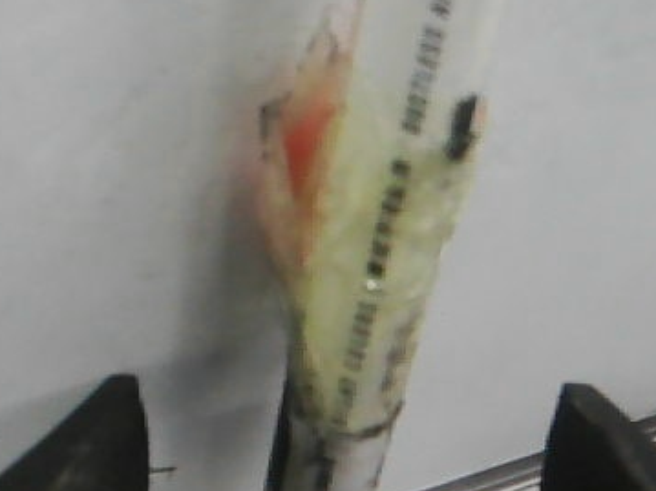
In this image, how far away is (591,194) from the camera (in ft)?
0.44

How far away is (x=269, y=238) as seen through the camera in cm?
10.8

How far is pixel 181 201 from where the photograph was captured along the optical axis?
10.4 centimetres

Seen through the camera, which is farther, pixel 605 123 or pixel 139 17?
pixel 605 123

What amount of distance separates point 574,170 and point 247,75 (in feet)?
0.18

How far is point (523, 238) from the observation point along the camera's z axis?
13.4 centimetres

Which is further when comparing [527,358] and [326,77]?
[527,358]

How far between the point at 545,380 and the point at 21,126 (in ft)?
0.34

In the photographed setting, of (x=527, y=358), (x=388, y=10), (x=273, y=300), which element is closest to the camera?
(x=388, y=10)

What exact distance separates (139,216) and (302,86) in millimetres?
24

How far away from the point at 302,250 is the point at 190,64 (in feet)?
0.08

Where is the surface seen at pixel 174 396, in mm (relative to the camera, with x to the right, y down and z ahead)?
(-20, 20, 122)

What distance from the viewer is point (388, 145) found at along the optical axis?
0.252 ft

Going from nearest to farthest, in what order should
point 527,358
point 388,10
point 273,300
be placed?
1. point 388,10
2. point 273,300
3. point 527,358

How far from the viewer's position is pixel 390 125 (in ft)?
0.25

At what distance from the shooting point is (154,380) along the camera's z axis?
0.388 ft

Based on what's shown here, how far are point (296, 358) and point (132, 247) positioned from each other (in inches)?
0.92

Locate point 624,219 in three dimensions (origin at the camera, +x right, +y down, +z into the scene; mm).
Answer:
(47, -4, 142)

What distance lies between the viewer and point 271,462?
115mm

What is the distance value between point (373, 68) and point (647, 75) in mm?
66

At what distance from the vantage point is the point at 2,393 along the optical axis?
0.358ft

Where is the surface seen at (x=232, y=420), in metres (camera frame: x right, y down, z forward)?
(-0.013, 0.025, 0.129)

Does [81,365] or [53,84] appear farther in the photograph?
[81,365]
